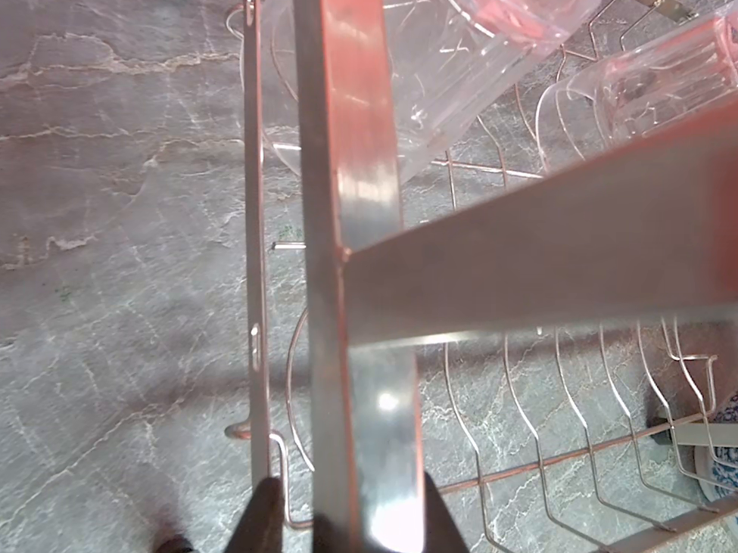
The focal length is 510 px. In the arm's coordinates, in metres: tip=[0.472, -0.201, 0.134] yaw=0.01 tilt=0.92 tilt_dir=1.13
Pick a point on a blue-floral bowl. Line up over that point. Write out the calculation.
Blue-floral bowl: pixel (733, 458)
Where the gripper would land: (181, 453)
Error right in the picture ≈ 0.325 m
Error up in the picture ≈ -0.017 m
Picture right, in the arm's axes = (cos(yaw), sin(yaw)) = (cos(0.01), sin(0.01)) = (1.000, 0.010)
Picture up, in the arm's axes = (-sin(yaw), cos(yaw)) = (-0.010, 1.000)
Move = error right × picture right + error up × picture up = 0.325 × (1.000, 0.010) + (-0.017) × (-0.010, 1.000) = (0.325, -0.014) m
Target = tip + move = (0.472, -0.201) + (0.325, -0.014) = (0.797, -0.215) m
Length of the move = √(0.325² + (-0.014)²) = 0.325 m
Already lined up (within 0.02 m)? 0.325 ≥ 0.02, so no
